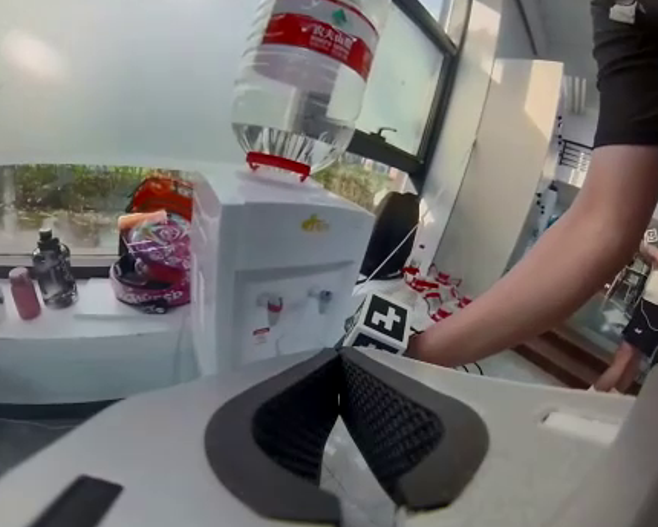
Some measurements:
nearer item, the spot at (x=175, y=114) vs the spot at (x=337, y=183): spot at (x=175, y=114)
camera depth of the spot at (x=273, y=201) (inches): 12.0
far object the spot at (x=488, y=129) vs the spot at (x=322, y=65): spot at (x=488, y=129)
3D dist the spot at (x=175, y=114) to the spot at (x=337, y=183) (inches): 33.1
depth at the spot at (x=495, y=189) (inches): 42.1
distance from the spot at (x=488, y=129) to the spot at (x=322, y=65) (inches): 51.1
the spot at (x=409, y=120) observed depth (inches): 46.2
